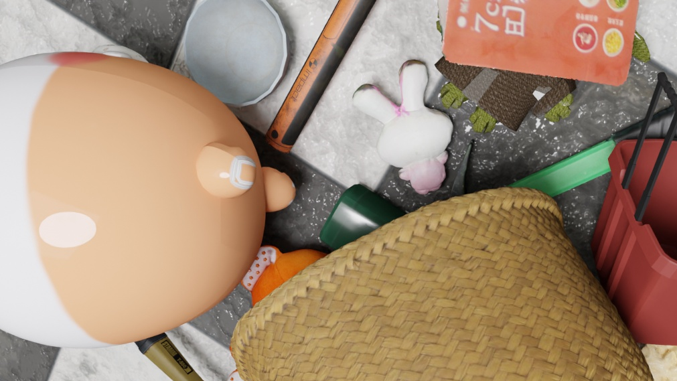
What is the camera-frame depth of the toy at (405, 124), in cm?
58.0
